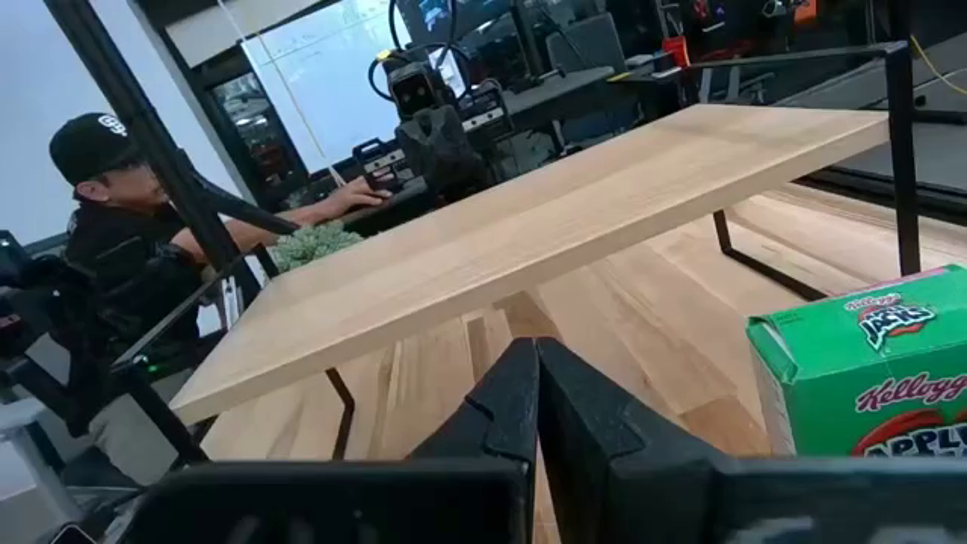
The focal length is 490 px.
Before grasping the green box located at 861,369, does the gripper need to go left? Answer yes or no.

no

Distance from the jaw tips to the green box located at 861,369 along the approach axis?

Still 0.035m.

